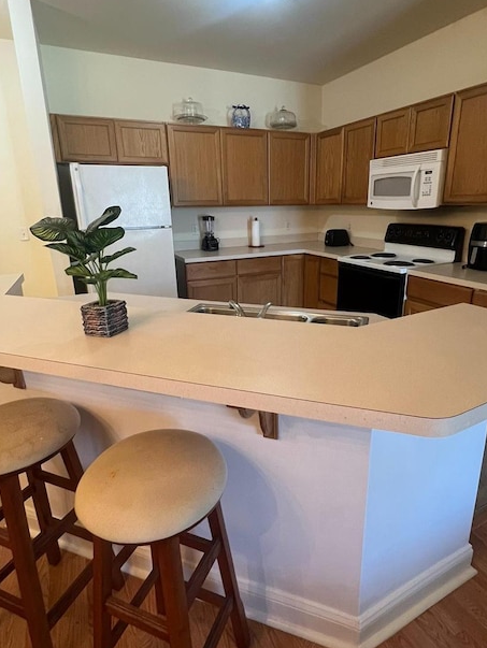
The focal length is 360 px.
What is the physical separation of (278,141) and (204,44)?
3.67 ft

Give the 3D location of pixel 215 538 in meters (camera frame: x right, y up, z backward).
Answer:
(-0.08, -0.64, -1.12)

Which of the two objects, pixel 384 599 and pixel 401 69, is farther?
pixel 401 69

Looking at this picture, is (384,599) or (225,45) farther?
(225,45)

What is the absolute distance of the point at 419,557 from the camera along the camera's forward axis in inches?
50.7

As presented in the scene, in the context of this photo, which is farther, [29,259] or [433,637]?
[29,259]

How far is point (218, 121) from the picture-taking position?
3754mm

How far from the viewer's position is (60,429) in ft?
3.89

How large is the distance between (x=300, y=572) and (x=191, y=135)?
3432 mm

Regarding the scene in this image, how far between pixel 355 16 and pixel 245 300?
2435 mm

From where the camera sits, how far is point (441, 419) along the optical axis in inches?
26.0

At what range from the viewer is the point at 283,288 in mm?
3852

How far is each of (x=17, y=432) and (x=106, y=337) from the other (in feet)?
1.25

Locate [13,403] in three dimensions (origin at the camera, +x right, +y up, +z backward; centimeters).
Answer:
(-77, -26, -127)

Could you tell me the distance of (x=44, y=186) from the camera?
2621 millimetres

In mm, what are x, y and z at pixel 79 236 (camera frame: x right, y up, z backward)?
(-460, 249, -1034)

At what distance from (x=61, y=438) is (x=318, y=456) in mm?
790

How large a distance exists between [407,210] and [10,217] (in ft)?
11.8

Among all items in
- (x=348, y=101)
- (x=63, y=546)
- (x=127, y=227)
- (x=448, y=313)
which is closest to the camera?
(x=448, y=313)

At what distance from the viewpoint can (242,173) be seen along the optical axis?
3.67 meters

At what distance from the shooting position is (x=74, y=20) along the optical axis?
102 inches

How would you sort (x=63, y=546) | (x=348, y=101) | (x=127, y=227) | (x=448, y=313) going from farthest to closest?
(x=348, y=101) > (x=127, y=227) > (x=63, y=546) > (x=448, y=313)

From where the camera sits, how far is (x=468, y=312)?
1230 millimetres
